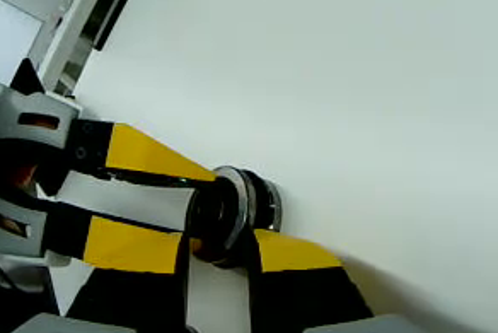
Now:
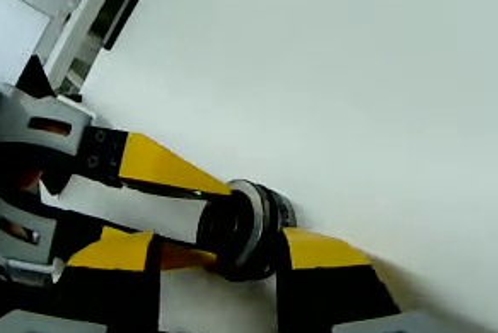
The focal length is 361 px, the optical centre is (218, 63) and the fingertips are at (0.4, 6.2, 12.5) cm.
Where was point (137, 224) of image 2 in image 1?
[128, 214]
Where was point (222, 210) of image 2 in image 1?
[208, 197]
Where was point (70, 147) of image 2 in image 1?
[59, 140]
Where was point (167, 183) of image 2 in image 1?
[154, 171]
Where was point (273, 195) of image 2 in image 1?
[259, 181]
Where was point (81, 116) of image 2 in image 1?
[68, 110]
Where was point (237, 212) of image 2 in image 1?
[223, 198]
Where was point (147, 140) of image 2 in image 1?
[133, 131]
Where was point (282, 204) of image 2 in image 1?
[268, 190]
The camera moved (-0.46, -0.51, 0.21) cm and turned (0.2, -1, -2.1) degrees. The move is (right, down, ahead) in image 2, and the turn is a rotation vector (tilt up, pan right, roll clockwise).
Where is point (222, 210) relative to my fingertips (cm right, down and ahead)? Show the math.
Match in image 1: (208, 197)
Lens distortion: too large to triangulate
Estimated depth ≈ 13.9 cm
Right of the camera ≈ 0.2 cm
Down from the camera ≈ 6.0 cm
From the fingertips = (right, down, depth) − fingertips = (0.2, 6.0, 13.9) − (0.4, 6.2, 12.5) = (-0.2, -0.2, 1.4) cm
Between the fingers? maybe
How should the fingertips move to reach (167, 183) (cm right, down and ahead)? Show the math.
Match in image 1: (154, 171)
Lens distortion: too large to triangulate
Estimated depth ≈ 13.3 cm
Right of the camera ≈ -1.9 cm
Down from the camera ≈ 4.6 cm
From the fingertips = (right, down, depth) − fingertips = (-1.9, 4.6, 13.3) − (0.4, 6.2, 12.5) = (-2.3, -1.6, 0.8) cm
Between the fingers? maybe
